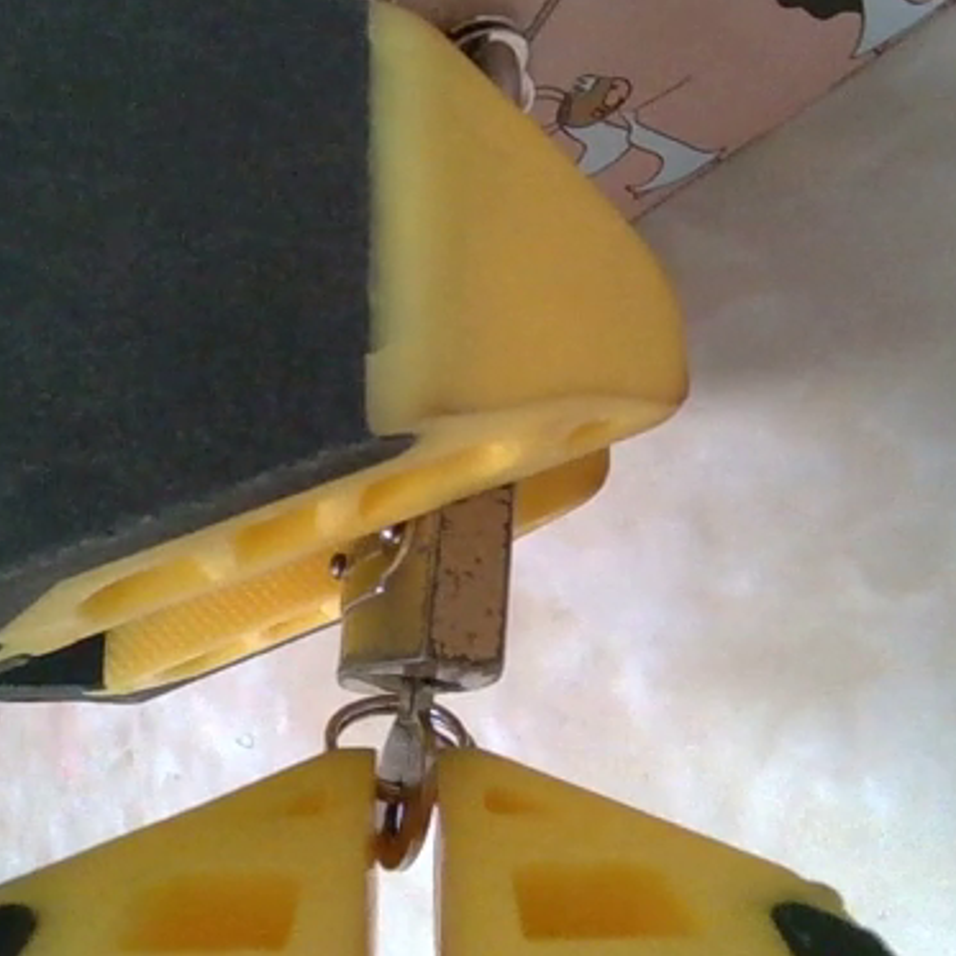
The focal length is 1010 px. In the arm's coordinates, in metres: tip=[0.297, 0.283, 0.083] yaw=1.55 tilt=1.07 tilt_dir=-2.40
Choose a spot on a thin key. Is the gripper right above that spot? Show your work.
Thin key: at (403, 752)
Spot straight below the gripper: (819, 751)
Offset right in the picture ≈ 0.001 m
Offset up in the picture ≈ 0.004 m
Picture right, in the arm's axes = (cos(yaw), sin(yaw)) = (cos(1.55), sin(1.55)) = (0.021, 1.000)
Picture up, in the arm's axes = (-sin(yaw), cos(yaw)) = (-1.000, 0.021)
Move = offset right × picture right + offset up × picture up = 0.001 × (0.021, 1.000) + 0.004 × (-1.000, 0.021) = (-0.004, 0.001) m
Target = tip + move = (0.297, 0.283) + (-0.004, 0.001) = (0.293, 0.284) m
Distance to move = √((-0.004)² + 0.001²) = 0.004 m
Lined up (within 0.02 m)? 0.004 < 0.02, so yes
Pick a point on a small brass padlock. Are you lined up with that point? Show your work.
Small brass padlock: at (444, 588)
Spot straight below the gripper: (819, 751)
Offset right in the picture ≈ 0.006 m, ignoring height (the point only appears left of the landing spot because of the viewpoint)
Offset up in the picture ≈ 0.019 m
Picture right, in the arm's axes = (cos(yaw), sin(yaw)) = (cos(1.55), sin(1.55)) = (0.021, 1.000)
Picture up, in the arm's axes = (-sin(yaw), cos(yaw)) = (-1.000, 0.021)
Move = offset right × picture right + offset up × picture up = 0.006 × (0.021, 1.000) + 0.019 × (-1.000, 0.021) = (-0.019, 0.006) m
Target = tip + move = (0.297, 0.283) + (-0.019, 0.006) = (0.278, 0.289) m
Distance to move = √((-0.019)² + 0.006²) = 0.01992 m
Lined up (within 0.02 m)? 0.01992 < 0.02, so yes
